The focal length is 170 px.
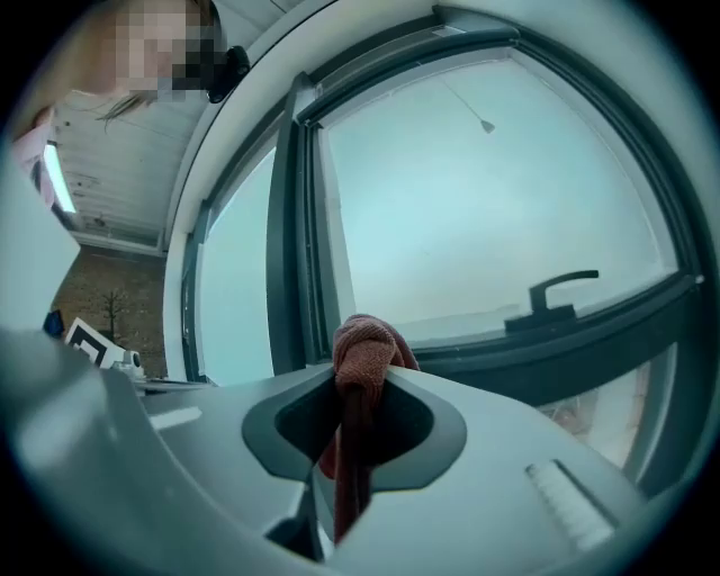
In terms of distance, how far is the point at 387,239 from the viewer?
0.353 m

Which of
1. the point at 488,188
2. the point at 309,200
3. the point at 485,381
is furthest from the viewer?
the point at 309,200

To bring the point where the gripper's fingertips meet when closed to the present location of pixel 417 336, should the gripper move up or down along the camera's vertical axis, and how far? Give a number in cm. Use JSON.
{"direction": "down", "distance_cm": 4.8}

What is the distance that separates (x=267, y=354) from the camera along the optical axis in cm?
54.2

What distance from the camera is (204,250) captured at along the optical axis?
1.324m

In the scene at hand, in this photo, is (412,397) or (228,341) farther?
(228,341)

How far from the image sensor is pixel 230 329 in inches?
29.75

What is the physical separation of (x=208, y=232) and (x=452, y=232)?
195.9 centimetres

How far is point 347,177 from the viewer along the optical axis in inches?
16.90

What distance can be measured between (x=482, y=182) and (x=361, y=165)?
0.990 ft

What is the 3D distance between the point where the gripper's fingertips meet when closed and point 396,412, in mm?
45

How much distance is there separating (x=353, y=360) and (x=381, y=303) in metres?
0.268

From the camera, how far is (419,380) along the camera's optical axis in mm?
76

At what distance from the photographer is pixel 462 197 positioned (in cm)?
27.8

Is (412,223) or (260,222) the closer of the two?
(412,223)

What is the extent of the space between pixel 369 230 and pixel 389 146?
0.783ft

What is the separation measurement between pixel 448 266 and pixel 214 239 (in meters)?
1.600

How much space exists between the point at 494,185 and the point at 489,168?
4.2 cm

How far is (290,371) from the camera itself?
1.009 feet

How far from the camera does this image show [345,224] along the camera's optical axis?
41.5cm

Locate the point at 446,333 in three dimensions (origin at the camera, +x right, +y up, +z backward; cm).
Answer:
(15.1, -9.0, -27.5)

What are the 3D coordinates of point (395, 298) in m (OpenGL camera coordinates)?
(0.069, -0.032, -0.333)

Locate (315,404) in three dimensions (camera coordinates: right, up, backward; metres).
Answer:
(-0.021, -0.056, -0.067)

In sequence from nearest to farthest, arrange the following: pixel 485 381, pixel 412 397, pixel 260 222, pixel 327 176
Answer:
pixel 412 397
pixel 485 381
pixel 327 176
pixel 260 222

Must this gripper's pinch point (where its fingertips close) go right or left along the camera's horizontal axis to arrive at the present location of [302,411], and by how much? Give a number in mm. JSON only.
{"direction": "left", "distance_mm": 18}

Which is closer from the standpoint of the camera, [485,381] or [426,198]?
[485,381]

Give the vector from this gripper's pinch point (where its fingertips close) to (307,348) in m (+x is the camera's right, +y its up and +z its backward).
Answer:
(-0.101, -0.080, -0.219)
